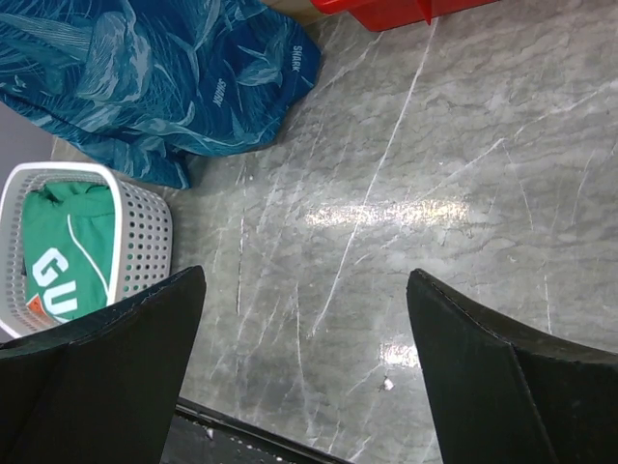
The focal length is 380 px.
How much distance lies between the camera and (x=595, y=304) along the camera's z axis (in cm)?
23.6

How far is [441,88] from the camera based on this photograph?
0.302 meters

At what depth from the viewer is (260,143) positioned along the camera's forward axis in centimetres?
37.3

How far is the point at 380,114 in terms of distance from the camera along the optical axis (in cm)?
33.0

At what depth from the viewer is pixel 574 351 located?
7.0cm

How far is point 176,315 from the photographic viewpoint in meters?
0.121

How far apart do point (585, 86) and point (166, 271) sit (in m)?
0.441

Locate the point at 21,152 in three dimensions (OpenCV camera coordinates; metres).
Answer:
(-0.543, -0.143, 0.690)

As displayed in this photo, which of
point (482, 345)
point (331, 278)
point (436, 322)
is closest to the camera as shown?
point (482, 345)

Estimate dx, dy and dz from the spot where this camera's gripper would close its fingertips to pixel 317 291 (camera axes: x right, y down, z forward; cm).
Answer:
(0.5, 3.8, 20.3)

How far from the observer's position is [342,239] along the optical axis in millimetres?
342

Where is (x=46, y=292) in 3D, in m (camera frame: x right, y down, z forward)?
(-0.374, 0.086, 0.519)

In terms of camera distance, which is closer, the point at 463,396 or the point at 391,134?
the point at 463,396

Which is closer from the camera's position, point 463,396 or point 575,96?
point 463,396

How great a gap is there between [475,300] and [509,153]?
0.356 feet

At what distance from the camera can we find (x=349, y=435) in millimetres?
323

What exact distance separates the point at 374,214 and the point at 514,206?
10.8 centimetres

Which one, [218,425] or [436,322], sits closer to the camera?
[436,322]

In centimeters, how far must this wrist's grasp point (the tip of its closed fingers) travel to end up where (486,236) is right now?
18.1

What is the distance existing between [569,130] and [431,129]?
0.310ft

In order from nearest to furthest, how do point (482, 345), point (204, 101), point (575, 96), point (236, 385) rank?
point (482, 345) → point (575, 96) → point (204, 101) → point (236, 385)

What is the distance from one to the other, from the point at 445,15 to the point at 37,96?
323 millimetres

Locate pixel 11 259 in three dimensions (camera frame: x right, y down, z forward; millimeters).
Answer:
(-481, 46, 590)

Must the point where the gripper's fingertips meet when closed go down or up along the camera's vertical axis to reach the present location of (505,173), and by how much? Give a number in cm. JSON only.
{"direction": "up", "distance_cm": 5.9}

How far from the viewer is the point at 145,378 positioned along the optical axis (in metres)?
0.100

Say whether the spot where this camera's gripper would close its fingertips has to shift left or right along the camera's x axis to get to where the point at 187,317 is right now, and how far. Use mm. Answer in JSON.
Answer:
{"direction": "left", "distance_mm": 39}

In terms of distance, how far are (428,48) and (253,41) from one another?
163 mm
